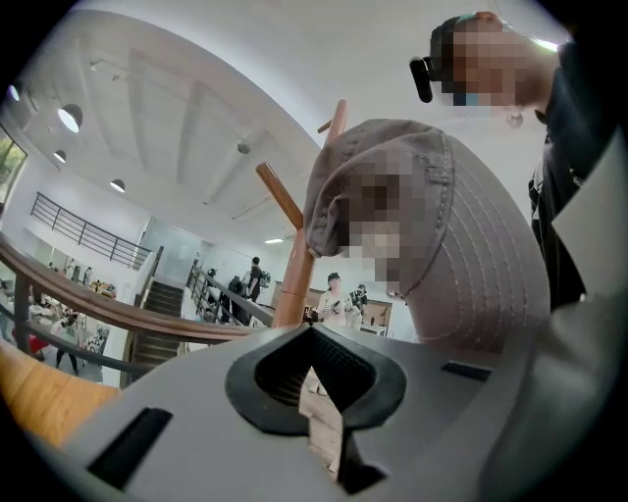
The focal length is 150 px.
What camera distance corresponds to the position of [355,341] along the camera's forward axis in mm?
60

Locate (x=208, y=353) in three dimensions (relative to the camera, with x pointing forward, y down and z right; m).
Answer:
(0.045, 0.041, -0.042)

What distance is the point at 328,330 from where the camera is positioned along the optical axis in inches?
2.88

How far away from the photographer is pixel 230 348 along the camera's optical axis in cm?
5.1

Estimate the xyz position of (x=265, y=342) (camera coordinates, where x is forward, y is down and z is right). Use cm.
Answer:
(6.0, 4.2, -2.2)

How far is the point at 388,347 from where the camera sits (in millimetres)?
52

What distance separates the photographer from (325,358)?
6.7 centimetres

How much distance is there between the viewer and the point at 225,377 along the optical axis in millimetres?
34

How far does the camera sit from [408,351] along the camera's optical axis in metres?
0.047

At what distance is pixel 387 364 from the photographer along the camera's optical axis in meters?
0.042

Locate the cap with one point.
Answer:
(472, 256)
